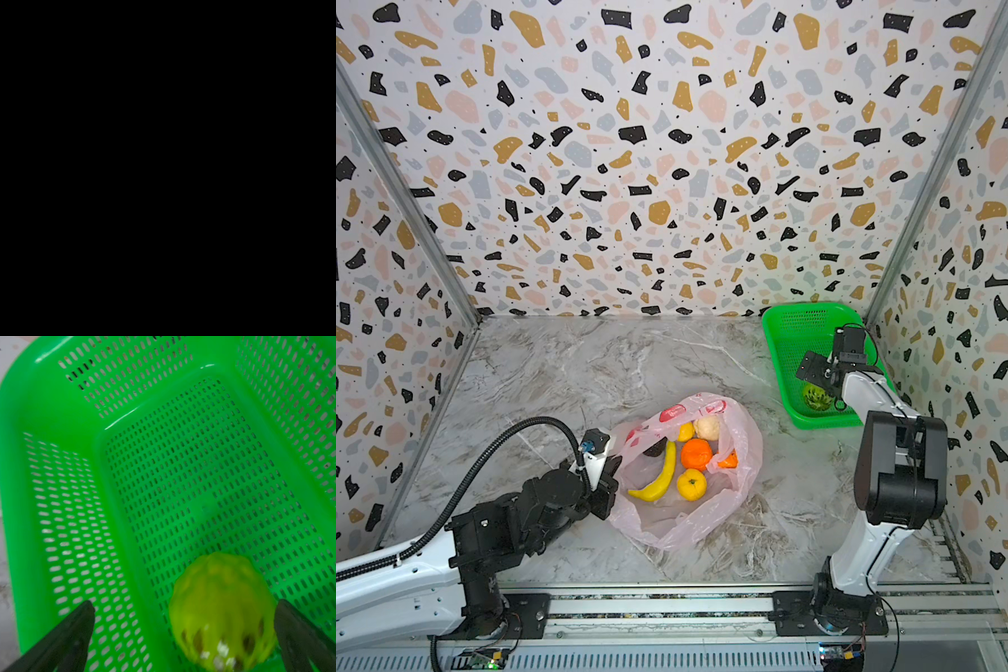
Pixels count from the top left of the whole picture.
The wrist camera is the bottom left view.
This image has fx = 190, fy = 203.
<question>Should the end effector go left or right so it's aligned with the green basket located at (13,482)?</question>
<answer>left</answer>
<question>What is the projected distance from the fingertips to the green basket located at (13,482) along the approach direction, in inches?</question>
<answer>3.0</answer>
